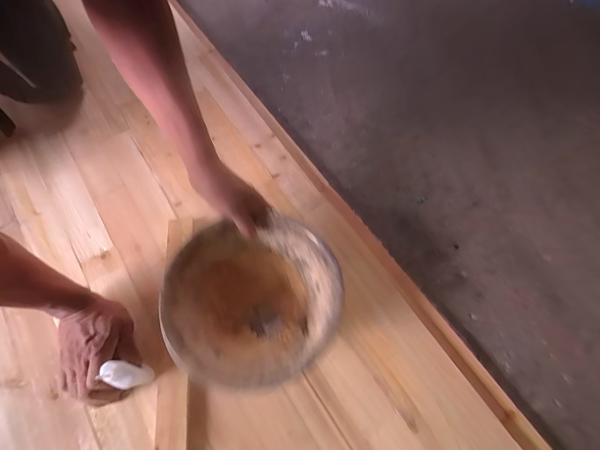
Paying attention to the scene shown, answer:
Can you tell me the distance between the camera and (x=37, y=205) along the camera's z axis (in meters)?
0.56

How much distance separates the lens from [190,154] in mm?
397

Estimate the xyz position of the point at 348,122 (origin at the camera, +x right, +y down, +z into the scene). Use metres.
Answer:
(0.115, -0.245, 0.718)

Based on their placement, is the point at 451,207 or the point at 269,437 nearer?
the point at 269,437

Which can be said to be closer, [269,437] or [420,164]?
[269,437]

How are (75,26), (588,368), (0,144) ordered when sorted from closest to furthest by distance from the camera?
(588,368) → (0,144) → (75,26)

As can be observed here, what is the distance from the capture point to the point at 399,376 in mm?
466

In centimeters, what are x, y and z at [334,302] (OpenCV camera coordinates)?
(4.6, 10.5, 40.6)

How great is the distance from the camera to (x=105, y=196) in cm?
56.2

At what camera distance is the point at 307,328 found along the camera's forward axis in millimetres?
464

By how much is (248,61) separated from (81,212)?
0.56 metres

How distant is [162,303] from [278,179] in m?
0.32

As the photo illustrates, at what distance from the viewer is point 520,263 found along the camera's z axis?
1.910 feet

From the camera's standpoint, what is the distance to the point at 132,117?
2.155 feet

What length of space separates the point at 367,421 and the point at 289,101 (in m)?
0.68

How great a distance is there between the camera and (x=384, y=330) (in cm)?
49.2

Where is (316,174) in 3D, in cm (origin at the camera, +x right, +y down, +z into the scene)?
(3.4, -10.7, 63.2)

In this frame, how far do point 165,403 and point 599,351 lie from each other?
0.75 metres

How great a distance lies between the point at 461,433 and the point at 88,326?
0.56 meters

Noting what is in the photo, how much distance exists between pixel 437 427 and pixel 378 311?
0.18 m

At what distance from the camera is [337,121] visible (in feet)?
2.35

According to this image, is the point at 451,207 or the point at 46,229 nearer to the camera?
the point at 46,229

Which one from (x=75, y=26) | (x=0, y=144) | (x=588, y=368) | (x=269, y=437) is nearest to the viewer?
(x=269, y=437)
